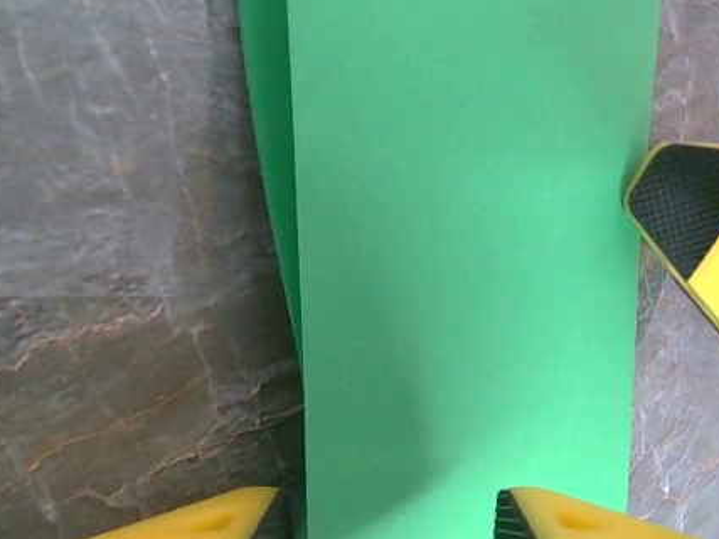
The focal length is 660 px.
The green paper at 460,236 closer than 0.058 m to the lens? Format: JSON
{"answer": false}
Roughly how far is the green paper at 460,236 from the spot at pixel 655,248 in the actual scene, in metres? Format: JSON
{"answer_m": 0.052}
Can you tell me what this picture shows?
A folded or layered piece of green paper lies on a dark, veined stone-like surface, with a yellow and black object at the right edge and yellow gripper fingertips at the bottom.
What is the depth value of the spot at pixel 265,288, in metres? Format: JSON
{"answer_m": 0.092}
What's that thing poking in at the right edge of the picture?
A yellow and black object with a textured surface
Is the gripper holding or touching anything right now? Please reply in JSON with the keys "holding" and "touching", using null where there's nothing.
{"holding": null, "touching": null}
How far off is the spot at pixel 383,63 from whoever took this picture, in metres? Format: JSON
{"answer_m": 0.092}
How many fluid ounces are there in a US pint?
16 fluid ounces
